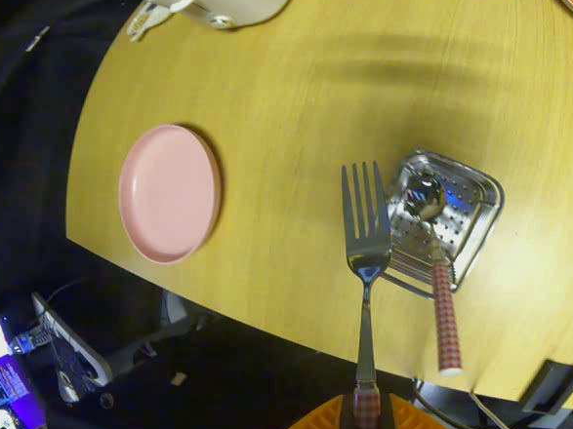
> At what distance from the camera does the point at x=498, y=120 appear?
The depth is 0.244 m.
> From the camera, how far is the point at x=479, y=44?
0.245 m from the camera.
> How far does the point at x=131, y=156 lie from the point of view of this shot?
I'd say 0.456 m.
> Who's closer to the camera, the point at x=292, y=141 or the point at x=126, y=122?
Should be the point at x=292, y=141.
> What's the distance from my viewpoint to the point at x=525, y=314?
About 0.232 m.
> Need depth of the point at x=532, y=308 from the camera.
Somewhere near 0.229 m.
